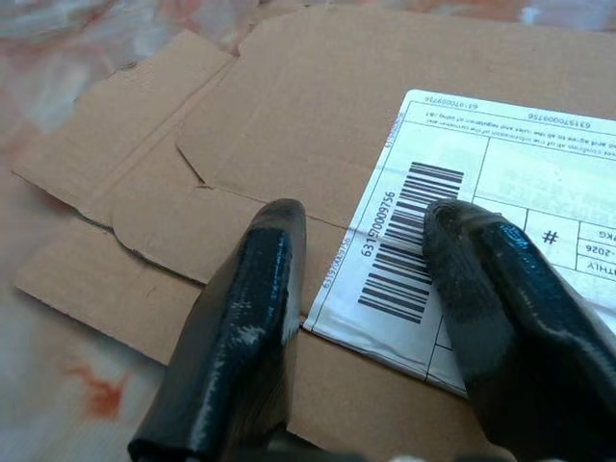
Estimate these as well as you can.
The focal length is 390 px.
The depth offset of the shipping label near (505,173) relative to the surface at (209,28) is -11.3 cm.
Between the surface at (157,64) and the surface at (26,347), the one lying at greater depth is the surface at (157,64).
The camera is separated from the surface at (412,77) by 15.7 cm.
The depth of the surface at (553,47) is 16.3 cm.
